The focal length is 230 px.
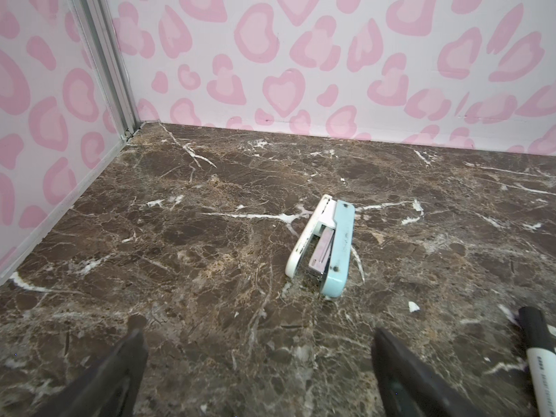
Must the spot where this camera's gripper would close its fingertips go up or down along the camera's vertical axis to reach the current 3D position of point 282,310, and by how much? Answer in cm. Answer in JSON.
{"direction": "down", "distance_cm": 3.2}

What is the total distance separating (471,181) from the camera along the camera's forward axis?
0.374 m

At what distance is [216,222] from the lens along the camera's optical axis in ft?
0.861

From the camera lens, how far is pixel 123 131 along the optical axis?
1.354 feet

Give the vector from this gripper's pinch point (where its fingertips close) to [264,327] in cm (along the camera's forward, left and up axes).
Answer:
(9.9, 0.2, -4.1)

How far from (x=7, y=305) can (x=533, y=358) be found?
420mm

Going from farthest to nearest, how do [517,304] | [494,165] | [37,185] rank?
[494,165] > [37,185] > [517,304]

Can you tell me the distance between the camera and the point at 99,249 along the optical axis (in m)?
0.221

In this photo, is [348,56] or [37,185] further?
[348,56]

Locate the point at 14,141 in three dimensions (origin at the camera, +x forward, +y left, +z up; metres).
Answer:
(0.243, 0.308, 0.074)

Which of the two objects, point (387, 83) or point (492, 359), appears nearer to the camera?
point (492, 359)

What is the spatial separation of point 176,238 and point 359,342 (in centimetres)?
19.4

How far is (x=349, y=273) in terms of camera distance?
0.780 ft

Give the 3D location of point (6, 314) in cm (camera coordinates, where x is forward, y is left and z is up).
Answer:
(17.0, 22.3, -8.2)

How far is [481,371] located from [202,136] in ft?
1.366

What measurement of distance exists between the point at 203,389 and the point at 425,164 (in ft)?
1.355

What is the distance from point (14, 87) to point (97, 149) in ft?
0.446

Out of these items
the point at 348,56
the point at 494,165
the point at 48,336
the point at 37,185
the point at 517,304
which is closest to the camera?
the point at 48,336

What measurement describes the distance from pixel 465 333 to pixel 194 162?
349 millimetres

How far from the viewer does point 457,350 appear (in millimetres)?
202

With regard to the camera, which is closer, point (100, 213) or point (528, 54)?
point (100, 213)

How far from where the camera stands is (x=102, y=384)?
64 mm

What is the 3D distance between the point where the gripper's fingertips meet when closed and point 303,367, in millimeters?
107

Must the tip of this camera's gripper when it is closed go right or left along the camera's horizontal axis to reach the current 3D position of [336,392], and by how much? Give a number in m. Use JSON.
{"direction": "right", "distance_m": 0.050}

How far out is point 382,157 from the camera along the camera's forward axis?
1.303ft

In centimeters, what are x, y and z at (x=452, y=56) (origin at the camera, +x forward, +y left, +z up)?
(38.9, -26.6, 22.0)

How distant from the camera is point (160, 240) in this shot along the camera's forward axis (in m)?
0.237
